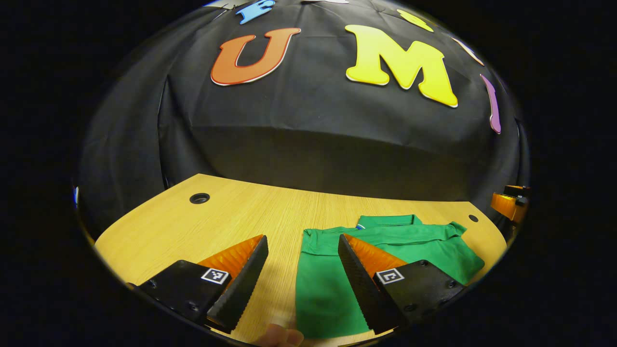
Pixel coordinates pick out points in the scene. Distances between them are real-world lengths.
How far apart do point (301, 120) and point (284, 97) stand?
8.1 cm

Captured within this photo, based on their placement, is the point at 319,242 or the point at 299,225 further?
the point at 299,225

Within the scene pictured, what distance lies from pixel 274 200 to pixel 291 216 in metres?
0.075

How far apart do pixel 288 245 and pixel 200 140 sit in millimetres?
434

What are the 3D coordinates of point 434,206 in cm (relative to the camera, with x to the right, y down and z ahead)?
(38.5, 9.6, 34.2)

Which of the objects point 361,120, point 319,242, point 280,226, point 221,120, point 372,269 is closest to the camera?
point 372,269

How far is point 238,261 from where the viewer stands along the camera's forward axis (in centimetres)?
8.9

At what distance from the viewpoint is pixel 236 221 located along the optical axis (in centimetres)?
24.6

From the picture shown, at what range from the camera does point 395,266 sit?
3.11 inches

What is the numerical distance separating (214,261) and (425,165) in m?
0.468

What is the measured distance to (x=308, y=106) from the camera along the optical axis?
1.065 feet

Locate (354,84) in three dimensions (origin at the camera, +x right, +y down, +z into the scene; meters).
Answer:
(0.111, -0.250, 0.289)

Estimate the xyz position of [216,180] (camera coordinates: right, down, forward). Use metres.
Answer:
(-0.274, 0.008, 0.410)

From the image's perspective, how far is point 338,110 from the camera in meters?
0.316

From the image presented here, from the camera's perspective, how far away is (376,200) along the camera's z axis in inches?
15.01

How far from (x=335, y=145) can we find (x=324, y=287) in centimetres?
31.6

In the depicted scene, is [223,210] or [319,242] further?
[223,210]

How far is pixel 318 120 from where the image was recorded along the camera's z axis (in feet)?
1.085

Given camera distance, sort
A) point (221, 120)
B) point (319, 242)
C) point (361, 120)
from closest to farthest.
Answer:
point (319, 242) → point (361, 120) → point (221, 120)

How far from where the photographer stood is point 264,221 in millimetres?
261

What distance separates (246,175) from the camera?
0.423m

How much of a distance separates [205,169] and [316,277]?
491 mm

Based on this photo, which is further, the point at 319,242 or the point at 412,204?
the point at 412,204
